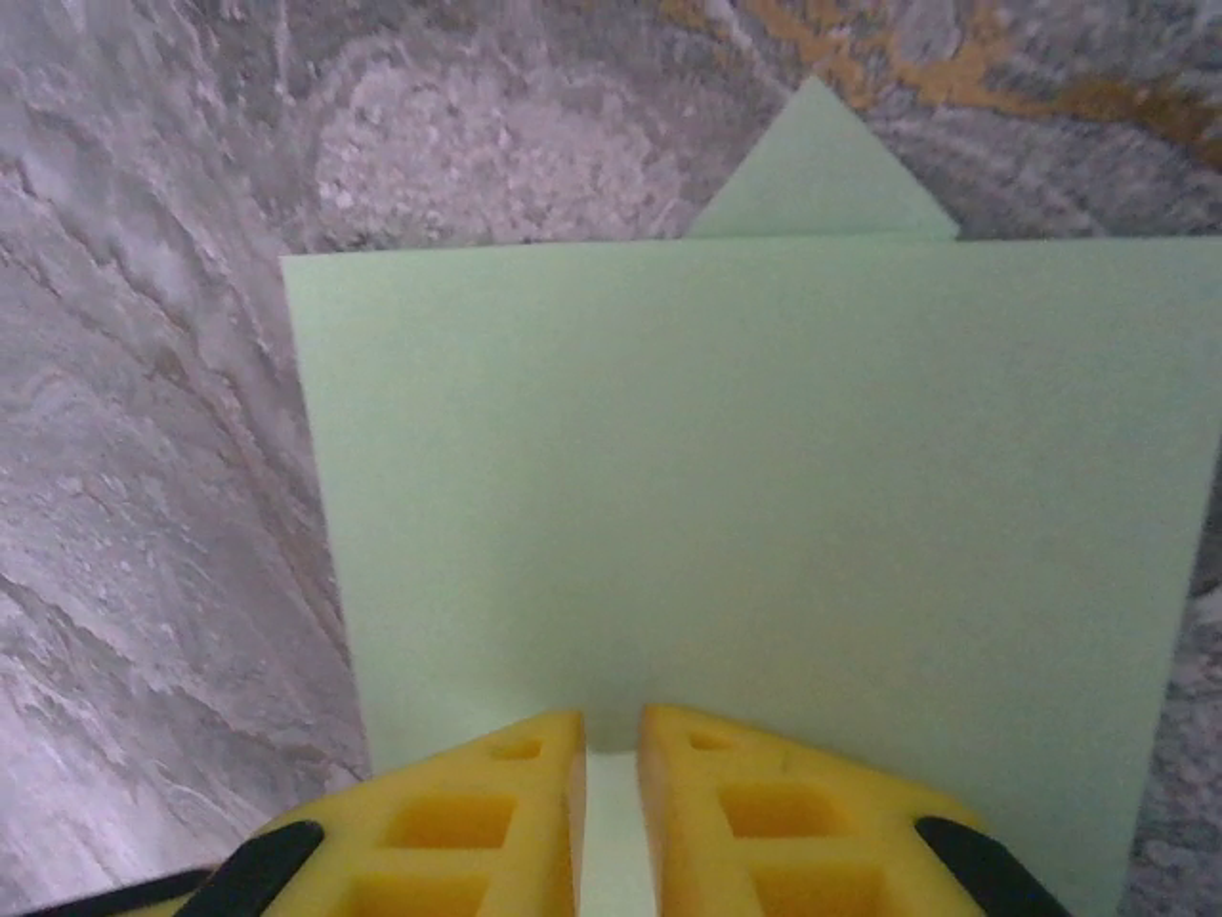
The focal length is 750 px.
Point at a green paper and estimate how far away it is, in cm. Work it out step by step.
Position in the image: (816, 176)
Edges: (822, 83), (822, 234)
Span in the image = 234 - 83 = 151 px
Physical span ≈ 1.2 cm
Distance = focal length * physical span / span in the image = 750 * 1.2 / 151 = 6.0 cm
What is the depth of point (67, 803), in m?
0.282
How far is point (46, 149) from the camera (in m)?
0.133
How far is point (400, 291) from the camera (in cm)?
9.3
